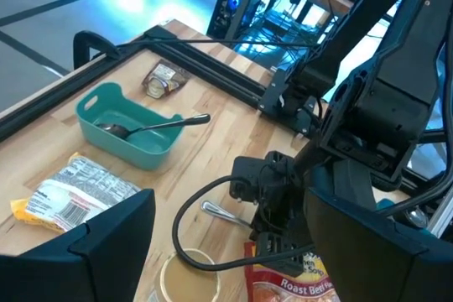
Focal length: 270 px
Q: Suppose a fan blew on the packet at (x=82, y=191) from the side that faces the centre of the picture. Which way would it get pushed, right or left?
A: left
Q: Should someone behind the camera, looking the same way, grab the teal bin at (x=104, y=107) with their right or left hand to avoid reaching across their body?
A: left
